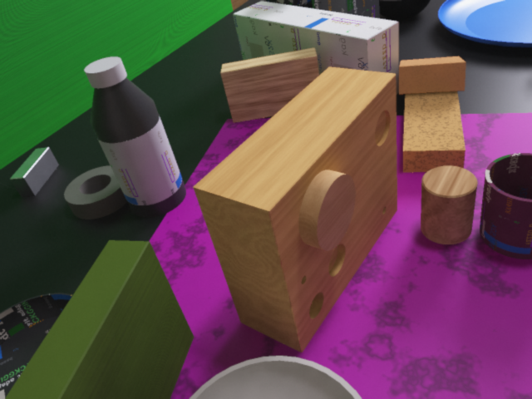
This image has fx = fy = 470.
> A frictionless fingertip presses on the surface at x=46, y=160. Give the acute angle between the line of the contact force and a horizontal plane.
0 deg
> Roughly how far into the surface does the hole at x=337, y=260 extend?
6 mm
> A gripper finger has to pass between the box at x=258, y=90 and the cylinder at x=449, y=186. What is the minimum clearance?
214 mm
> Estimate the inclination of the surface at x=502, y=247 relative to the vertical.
2 deg
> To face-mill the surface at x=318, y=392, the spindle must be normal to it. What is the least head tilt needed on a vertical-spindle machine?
54 deg
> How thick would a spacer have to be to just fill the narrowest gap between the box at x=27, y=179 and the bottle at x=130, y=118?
123 mm
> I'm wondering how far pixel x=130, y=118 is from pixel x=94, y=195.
109 mm
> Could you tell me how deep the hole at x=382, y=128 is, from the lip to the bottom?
3 mm
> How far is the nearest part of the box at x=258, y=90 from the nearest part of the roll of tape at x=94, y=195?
141 mm
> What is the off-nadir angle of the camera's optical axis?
52 deg
